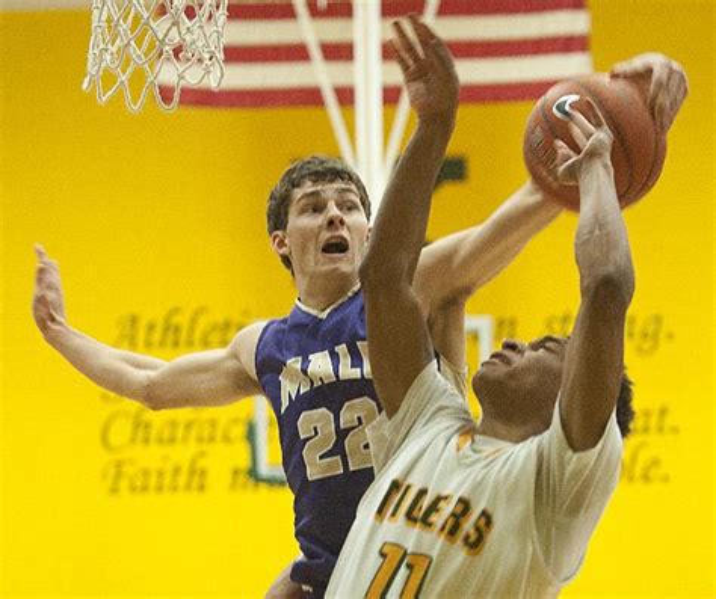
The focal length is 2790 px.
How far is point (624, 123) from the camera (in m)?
5.993
